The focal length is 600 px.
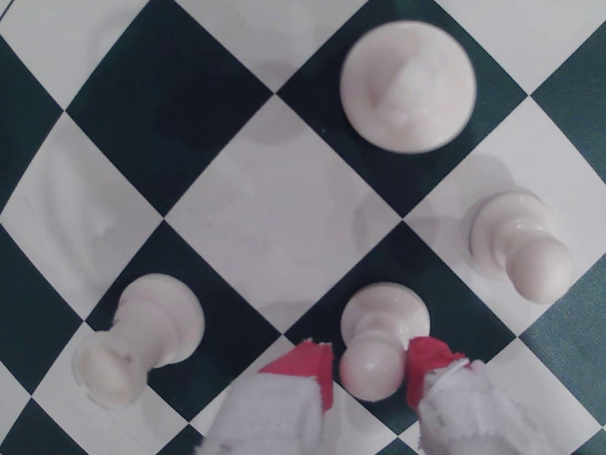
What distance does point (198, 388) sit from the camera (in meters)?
0.139

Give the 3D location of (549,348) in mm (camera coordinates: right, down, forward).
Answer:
(55, 27, 123)

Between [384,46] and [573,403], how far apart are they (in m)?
0.104

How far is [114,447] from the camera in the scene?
149mm

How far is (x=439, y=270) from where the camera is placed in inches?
4.85

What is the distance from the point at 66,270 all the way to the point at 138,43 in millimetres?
58

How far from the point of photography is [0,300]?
0.475 feet

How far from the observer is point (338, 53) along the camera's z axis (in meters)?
0.117

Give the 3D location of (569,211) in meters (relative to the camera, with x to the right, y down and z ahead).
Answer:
(0.056, -0.004, 0.116)

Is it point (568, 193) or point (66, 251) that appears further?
point (66, 251)

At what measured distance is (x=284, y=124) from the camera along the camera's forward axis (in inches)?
4.79

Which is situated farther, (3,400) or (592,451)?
(3,400)

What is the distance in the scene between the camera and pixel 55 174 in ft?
0.436

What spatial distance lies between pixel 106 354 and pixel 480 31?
96 millimetres

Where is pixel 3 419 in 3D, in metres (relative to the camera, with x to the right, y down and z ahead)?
(-0.098, 0.060, 0.156)

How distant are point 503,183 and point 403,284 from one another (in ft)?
0.099

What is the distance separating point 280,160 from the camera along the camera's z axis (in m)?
0.123

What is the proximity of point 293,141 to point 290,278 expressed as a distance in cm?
2.9

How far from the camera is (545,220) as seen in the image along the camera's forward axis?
11.3cm

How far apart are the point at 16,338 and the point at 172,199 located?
0.221ft

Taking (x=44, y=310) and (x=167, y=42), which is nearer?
(x=167, y=42)
